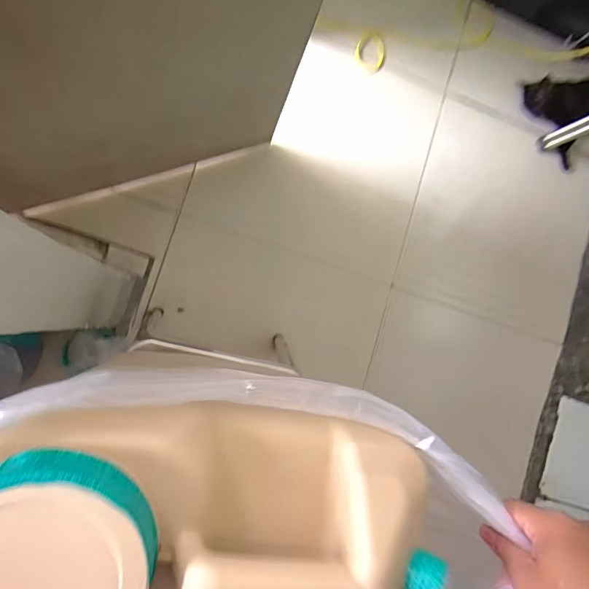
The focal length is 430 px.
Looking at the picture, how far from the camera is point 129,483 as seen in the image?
10.23 inches

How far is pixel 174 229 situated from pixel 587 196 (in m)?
1.249

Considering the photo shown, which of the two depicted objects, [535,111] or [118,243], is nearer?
[118,243]

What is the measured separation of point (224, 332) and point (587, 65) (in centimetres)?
133.3

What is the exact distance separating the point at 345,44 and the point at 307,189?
1.337ft

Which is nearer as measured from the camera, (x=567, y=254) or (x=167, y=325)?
(x=167, y=325)

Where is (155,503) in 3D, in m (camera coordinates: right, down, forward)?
(-0.089, 0.134, 0.278)

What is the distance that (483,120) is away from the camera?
130.5 centimetres

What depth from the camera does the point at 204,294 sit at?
114.7cm

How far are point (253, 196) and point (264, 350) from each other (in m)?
0.423

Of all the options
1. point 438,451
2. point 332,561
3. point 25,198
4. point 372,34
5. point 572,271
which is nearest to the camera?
point 332,561

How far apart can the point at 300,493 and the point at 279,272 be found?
926mm

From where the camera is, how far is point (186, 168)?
1.102 m

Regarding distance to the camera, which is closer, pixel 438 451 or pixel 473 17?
pixel 438 451

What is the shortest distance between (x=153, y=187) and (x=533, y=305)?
119.1 centimetres

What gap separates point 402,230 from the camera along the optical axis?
1.239 metres

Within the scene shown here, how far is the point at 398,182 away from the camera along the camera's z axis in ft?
4.046

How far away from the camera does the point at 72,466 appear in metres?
0.243

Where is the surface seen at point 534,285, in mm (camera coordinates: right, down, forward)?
(762, -29, 1377)

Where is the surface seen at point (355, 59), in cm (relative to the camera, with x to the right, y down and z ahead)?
(16.9, -65.5, 120.8)

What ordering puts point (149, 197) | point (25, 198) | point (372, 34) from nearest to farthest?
point (25, 198) → point (149, 197) → point (372, 34)

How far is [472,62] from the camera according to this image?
1.293 metres

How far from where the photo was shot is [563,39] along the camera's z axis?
1323mm
